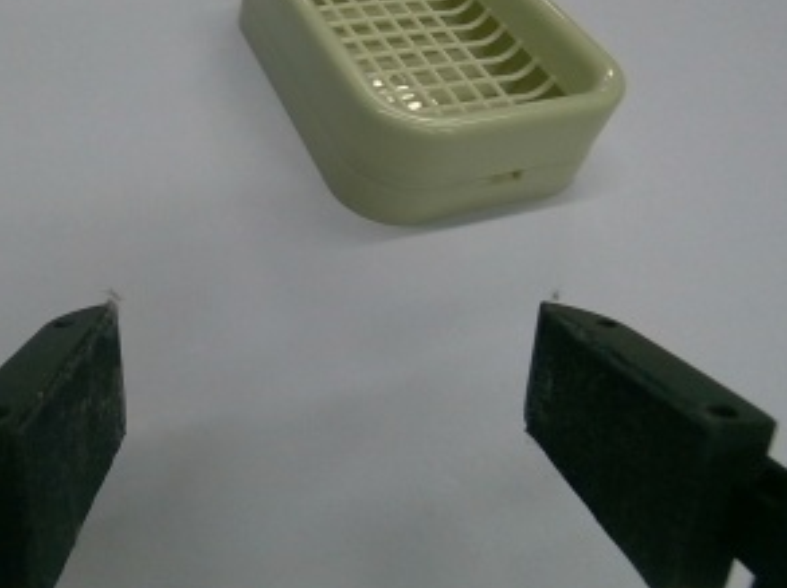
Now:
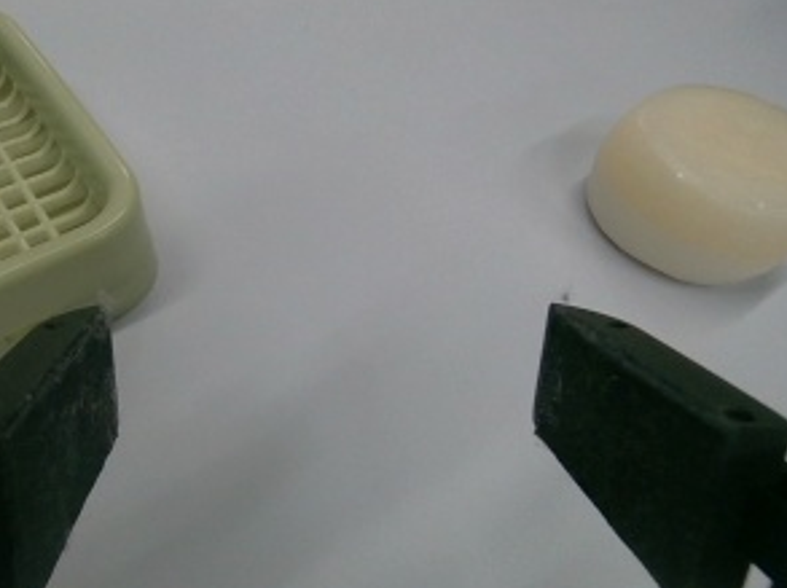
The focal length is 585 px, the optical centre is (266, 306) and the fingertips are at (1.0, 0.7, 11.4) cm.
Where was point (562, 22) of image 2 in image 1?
out of view
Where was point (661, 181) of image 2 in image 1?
out of view
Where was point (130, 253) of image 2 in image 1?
[584, 138]
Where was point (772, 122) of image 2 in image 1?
out of view
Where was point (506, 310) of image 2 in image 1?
out of view
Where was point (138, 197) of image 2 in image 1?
[618, 87]
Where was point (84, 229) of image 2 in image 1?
[560, 101]
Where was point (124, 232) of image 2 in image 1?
[597, 115]
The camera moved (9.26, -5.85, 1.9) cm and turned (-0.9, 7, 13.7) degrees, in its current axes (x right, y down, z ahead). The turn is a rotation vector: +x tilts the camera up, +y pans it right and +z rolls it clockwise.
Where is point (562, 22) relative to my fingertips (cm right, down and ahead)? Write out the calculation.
Match in image 1: out of view, so can't triangulate
Estimated depth ≈ 27.6 cm
Right of the camera ≈ 14.1 cm
Down from the camera ≈ -13.6 cm
Offset = (right, down, depth) − fingertips = (14.1, -13.6, 27.6) − (1.0, 0.7, 11.4) = (13.1, -14.3, 16.2) cm
Would the fingertips close on that exact spot? no
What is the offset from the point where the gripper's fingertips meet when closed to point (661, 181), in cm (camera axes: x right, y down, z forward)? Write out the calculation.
Match in image 1: out of view, so can't triangulate
Estimated depth ≈ 17.5 cm
Right of the camera = (x − centre x) × depth / focal length = (661 − 266) × 17.5 / 585 = 11.8 cm
Down from the camera = (y − centre y) × depth / focal length = (181 − 306) × 17.5 / 585 = -3.7 cm
Offset = (right, down, depth) − fingertips = (11.8, -3.7, 17.5) − (1.0, 0.7, 11.4) = (10.8, -4.4, 6.1) cm
Would the fingertips close on that exact spot? no
